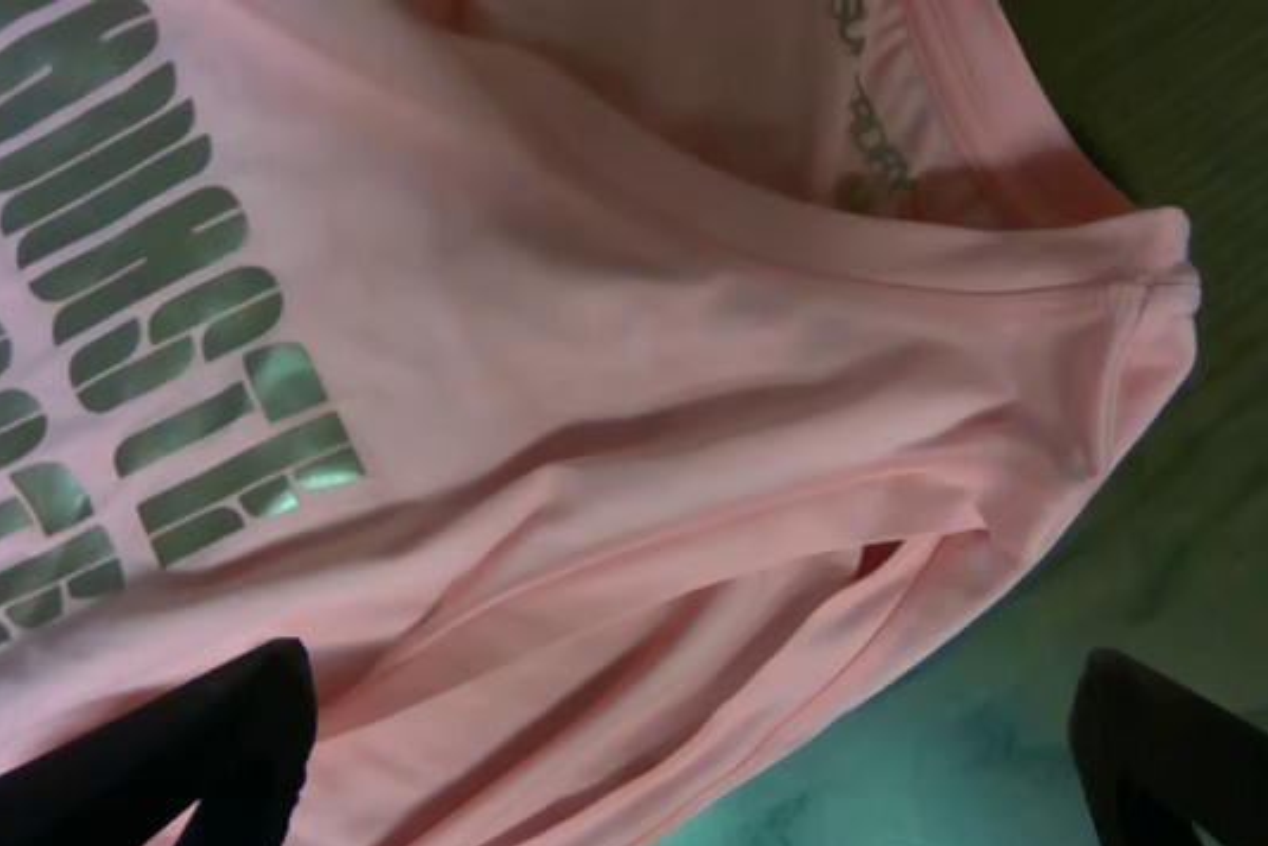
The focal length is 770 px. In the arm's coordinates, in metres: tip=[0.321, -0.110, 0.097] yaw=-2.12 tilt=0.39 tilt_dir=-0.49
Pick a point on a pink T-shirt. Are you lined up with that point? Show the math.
Pink T-shirt: at (438, 388)
Spot straight below the gripper: (701, 546)
Gap right in the picture ≈ -0.069 m
Gap up in the picture ≈ 0.040 m
Picture right, in the arm's axes = (cos(yaw), sin(yaw)) = (cos(-2.12), sin(-2.12)) = (-0.522, -0.853)
Picture up, in the arm's axes = (-sin(yaw), cos(yaw)) = (0.853, -0.522)
Move = gap right × picture right + gap up × picture up = -0.069 × (-0.522, -0.853) + 0.040 × (0.853, -0.522) = (0.070, 0.038) m
Target = tip + move = (0.321, -0.110) + (0.070, 0.038) = (0.391, -0.072) m
Distance to move = √(0.070² + 0.038²) = 0.080 m
Lined up (within 0.02 m)? 0.080 ≥ 0.02, so no
